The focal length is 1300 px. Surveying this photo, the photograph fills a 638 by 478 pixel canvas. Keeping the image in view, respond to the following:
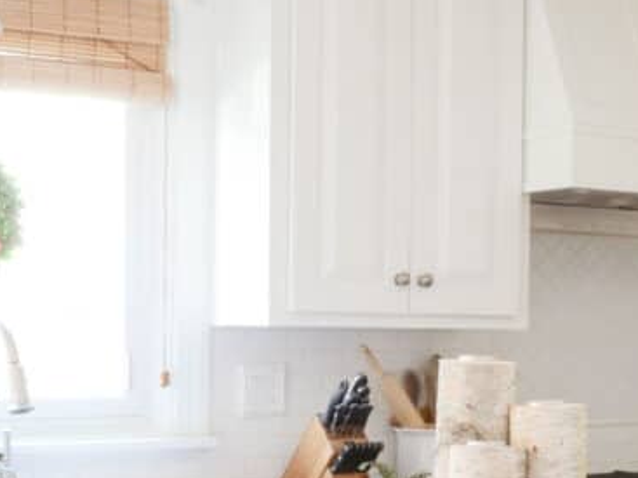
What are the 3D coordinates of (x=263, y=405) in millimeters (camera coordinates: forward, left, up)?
(3380, 145, -436)

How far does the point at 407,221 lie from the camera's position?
10.5 feet

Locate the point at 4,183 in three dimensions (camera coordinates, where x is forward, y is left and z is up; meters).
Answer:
(2.89, 0.69, 0.12)

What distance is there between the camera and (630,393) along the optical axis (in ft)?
12.9

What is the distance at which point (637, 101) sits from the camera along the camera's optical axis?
134 inches

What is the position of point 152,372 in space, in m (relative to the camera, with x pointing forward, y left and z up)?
(3.31, 0.43, -0.34)

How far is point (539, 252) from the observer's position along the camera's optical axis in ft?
12.5

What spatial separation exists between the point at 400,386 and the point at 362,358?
13cm

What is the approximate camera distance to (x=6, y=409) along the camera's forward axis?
3.04 meters

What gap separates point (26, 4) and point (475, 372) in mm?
2161

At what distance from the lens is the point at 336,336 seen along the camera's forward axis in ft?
11.4

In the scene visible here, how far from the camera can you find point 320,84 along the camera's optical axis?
3128 millimetres

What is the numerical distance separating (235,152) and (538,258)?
1.06m

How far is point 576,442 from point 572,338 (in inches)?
105

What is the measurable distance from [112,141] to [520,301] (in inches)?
43.8

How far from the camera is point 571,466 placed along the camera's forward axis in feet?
4.01

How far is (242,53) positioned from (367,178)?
0.44 m

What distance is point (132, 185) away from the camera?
332 cm
